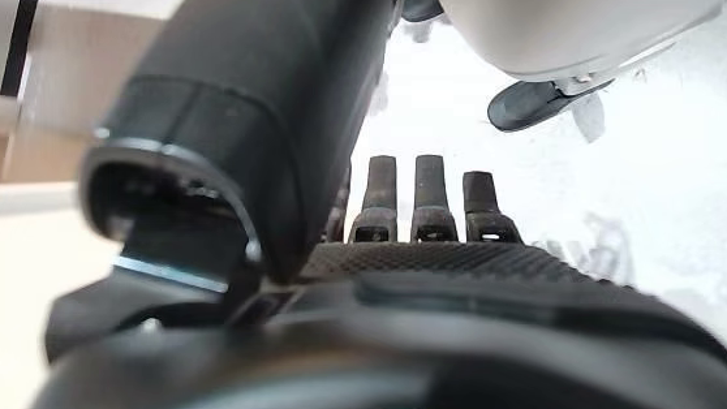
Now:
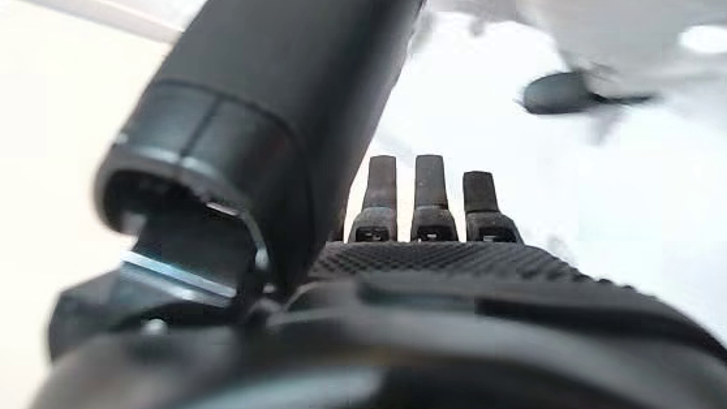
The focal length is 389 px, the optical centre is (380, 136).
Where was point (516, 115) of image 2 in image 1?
[498, 139]
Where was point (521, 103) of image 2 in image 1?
[498, 127]
